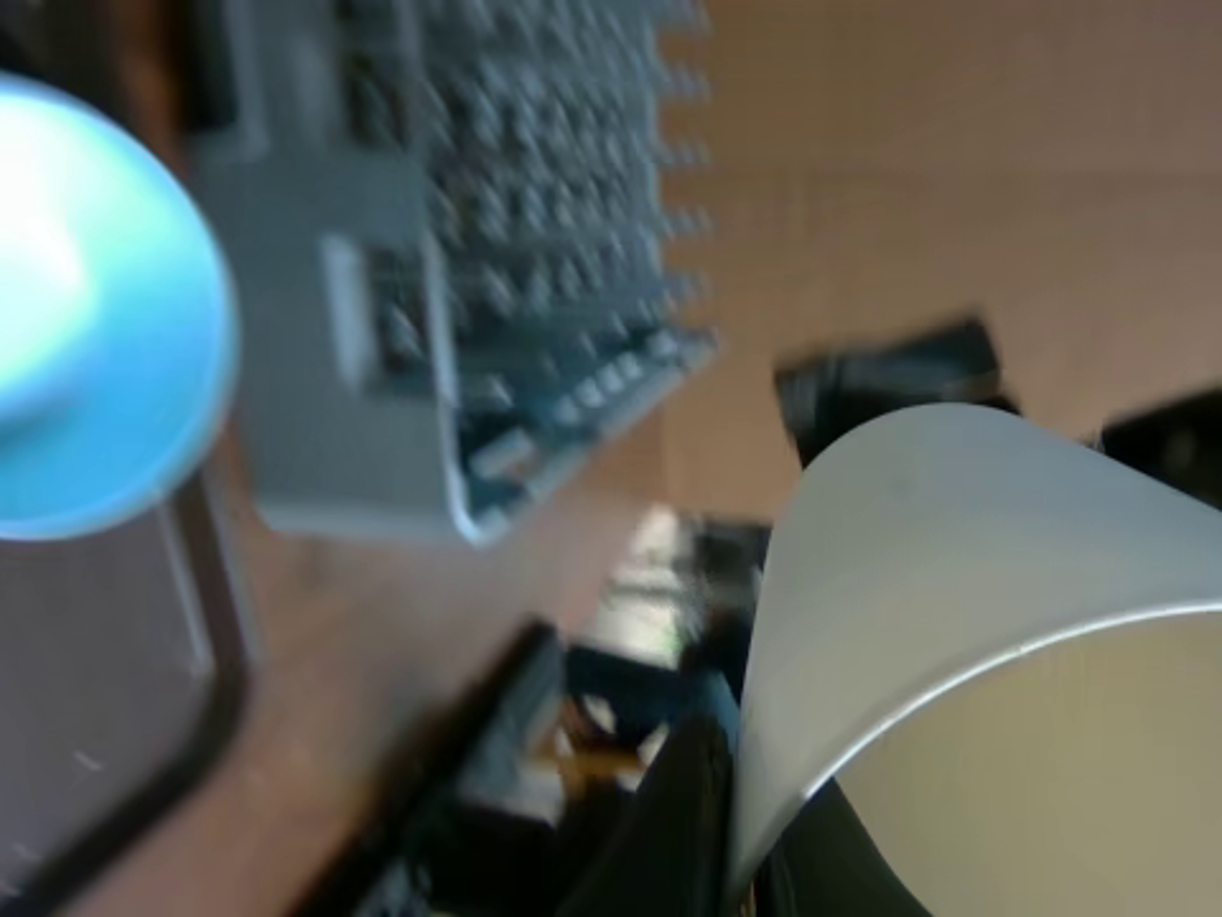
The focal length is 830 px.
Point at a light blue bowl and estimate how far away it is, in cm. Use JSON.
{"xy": [70, 314], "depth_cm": 27.0}
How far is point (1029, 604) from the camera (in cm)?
7.2
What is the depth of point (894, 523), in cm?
10.3
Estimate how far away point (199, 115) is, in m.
0.310
